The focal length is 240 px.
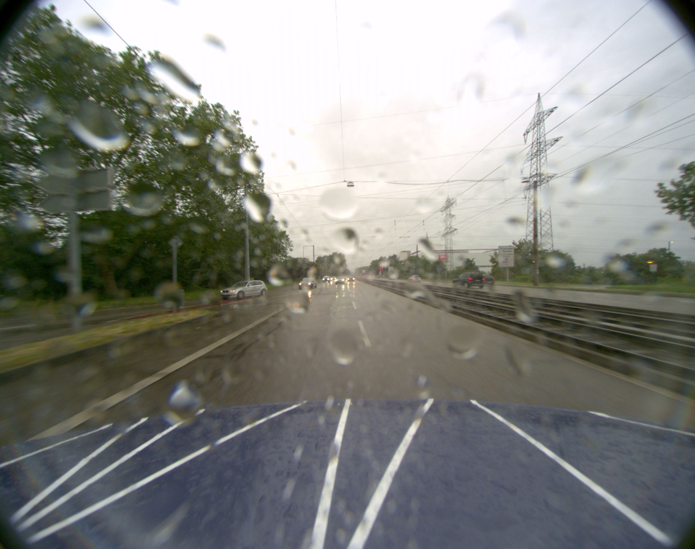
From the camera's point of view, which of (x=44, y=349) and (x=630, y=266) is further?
(x=630, y=266)

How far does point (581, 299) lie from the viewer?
14.4 meters

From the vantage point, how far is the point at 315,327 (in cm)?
786

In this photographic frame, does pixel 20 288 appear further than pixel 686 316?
Yes

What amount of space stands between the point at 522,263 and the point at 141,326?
55.7m

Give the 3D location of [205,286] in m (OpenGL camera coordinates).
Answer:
(-16.96, -1.16, -28.85)

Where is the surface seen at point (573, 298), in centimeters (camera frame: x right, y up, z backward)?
(1401, -131, -1522)

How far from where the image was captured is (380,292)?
2087 cm

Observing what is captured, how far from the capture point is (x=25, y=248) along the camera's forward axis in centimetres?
1476

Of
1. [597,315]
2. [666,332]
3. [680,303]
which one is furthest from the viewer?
[680,303]

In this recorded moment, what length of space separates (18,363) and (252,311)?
744cm

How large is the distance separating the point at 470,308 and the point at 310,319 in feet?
26.4

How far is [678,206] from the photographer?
1853 cm

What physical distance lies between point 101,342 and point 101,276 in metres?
17.4

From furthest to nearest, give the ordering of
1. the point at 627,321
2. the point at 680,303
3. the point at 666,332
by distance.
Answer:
the point at 680,303
the point at 627,321
the point at 666,332

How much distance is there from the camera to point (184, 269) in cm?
2876

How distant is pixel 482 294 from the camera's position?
60.0ft

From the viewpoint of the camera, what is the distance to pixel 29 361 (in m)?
4.75

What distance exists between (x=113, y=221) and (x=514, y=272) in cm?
5359

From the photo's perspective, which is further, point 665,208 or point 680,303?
point 665,208

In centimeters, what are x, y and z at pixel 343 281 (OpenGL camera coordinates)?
(-101, -72, -4550)

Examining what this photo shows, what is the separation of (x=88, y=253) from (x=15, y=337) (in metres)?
13.9

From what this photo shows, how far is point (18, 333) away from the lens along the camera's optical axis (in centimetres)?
854
